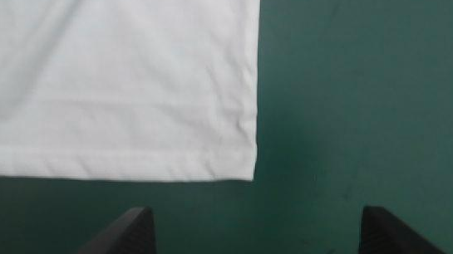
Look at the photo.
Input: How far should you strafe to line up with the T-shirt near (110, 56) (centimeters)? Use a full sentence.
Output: Compared with the fingertips, the T-shirt near (110, 56) sits off to the side by 9.8 cm left.
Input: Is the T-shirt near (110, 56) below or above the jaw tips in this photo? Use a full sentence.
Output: In the photo, the T-shirt near (110, 56) is above the jaw tips.
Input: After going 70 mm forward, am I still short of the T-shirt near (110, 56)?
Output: yes
